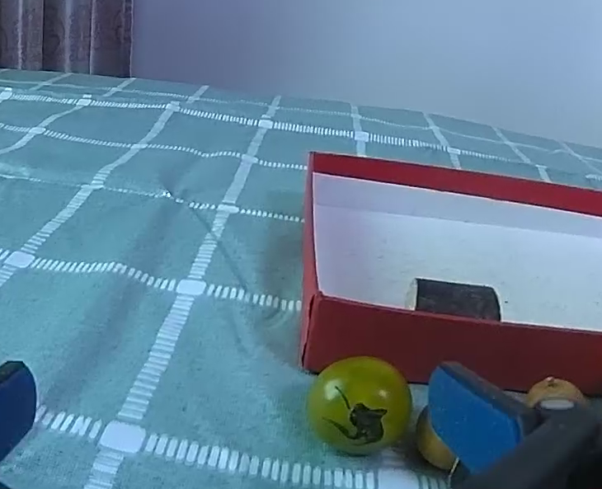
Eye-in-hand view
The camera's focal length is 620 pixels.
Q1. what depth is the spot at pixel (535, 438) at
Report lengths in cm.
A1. 8.8 centimetres

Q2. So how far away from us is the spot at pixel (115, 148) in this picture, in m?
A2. 0.447 metres

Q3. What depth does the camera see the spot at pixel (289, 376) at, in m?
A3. 0.229 metres

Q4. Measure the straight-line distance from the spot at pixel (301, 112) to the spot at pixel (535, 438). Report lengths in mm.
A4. 585 millimetres

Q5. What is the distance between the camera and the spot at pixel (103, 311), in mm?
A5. 247 millimetres

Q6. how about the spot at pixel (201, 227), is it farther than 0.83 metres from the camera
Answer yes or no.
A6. no

